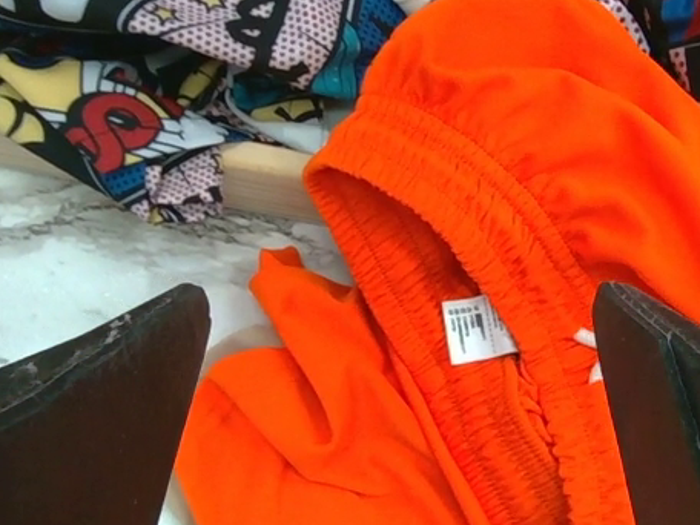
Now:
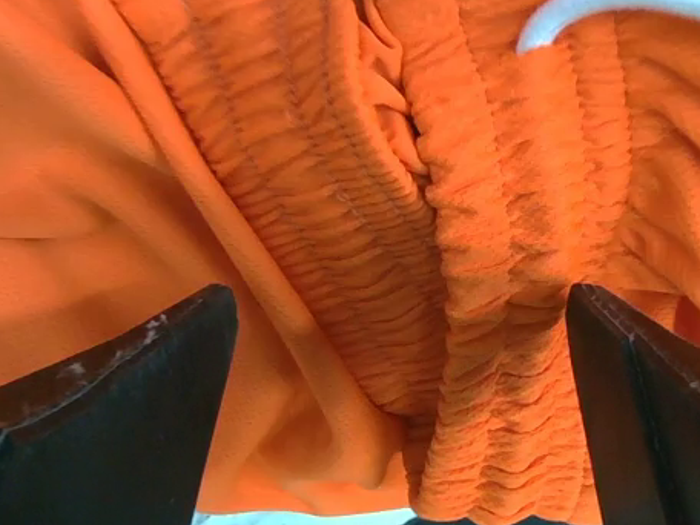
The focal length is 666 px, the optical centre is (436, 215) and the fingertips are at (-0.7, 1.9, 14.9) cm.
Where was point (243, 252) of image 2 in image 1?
[465, 499]
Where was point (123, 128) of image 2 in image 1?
[422, 434]
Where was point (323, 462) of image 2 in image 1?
out of view
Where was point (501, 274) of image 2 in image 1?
[595, 495]
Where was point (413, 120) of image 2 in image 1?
[544, 416]
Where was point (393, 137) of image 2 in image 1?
[535, 424]
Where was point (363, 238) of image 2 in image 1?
[525, 484]
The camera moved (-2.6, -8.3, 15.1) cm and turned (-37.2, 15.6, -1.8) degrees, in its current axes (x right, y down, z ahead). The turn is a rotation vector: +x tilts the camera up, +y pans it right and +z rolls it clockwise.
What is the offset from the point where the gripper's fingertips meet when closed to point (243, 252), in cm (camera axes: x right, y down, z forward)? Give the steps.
Same point in image 1: (465, 499)
Lens distortion: small
Without the rotation = (465, 499) rotated by (37.2, -15.6, 1.8) degrees = (276, 44)
Disparity in y = 44 - 252 = -208 px
Pixels from centre = 44 - 215 = -171 px
Depth = (focal length * move down - pixels from centre * move ahead) / disparity = (666 * (-8.3) - (-171) * 15.1) / (-208) = (-5527.8 - (-2582.1)) / (-208) = -2945.7 / (-208) = 14.2 cm
Right of the camera = (x - centre x) * depth / focal length = (243 - 436) * 14.2 / 666 = -4.1 cm
Down from the camera = (y - centre y) * depth / focal length = (252 - 215) * 14.2 / 666 = 0.8 cm
Offset = (right, down, depth) - fingertips = (-4.1, 0.8, 14.2) - (-0.7, 1.9, 14.9) = (-3.4, -1.1, -0.7) cm
Would the fingertips close on that exact spot? maybe
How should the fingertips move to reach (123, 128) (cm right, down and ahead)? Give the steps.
Same point in image 1: (422, 434)
Lens distortion: small
Without the rotation = (422, 434) rotated by (37.2, -15.6, 1.8) degrees = (227, -21)
Disparity in y = -21 - 128 = -149 px
Pixels from centre = -21 - 215 = -236 px
Depth = (focal length * move down - pixels from centre * move ahead) / disparity = (666 * (-8.3) - (-236) * 15.1) / (-149) = (-5527.8 - (-3563.6)) / (-149) = -1964.2 / (-149) = 13.2 cm
Right of the camera = (x - centre x) * depth / focal length = (123 - 436) * 13.2 / 666 = -6.2 cm
Down from the camera = (y - centre y) * depth / focal length = (128 - 215) * 13.2 / 666 = -1.7 cm
Offset = (right, down, depth) - fingertips = (-6.2, -1.7, 13.2) - (-0.7, 1.9, 14.9) = (-5.5, -3.6, -1.7) cm
Would the fingertips close on that exact spot? no
